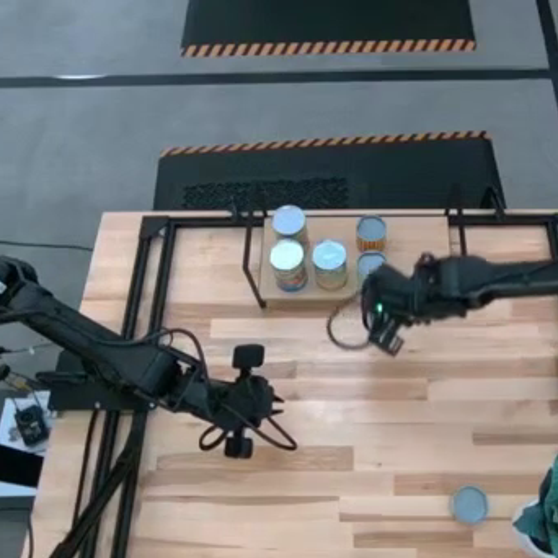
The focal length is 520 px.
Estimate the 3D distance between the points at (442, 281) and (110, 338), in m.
0.463
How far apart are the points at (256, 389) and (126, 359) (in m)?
0.193
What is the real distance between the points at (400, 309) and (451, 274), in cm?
9.4
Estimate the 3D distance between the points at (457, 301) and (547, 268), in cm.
12.3
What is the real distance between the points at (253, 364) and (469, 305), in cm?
36.7
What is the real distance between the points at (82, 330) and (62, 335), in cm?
2.4
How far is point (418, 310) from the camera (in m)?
0.728
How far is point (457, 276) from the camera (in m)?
0.704
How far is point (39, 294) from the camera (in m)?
0.678
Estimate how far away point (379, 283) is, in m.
0.729
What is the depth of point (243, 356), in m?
0.870
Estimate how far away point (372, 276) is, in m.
0.764
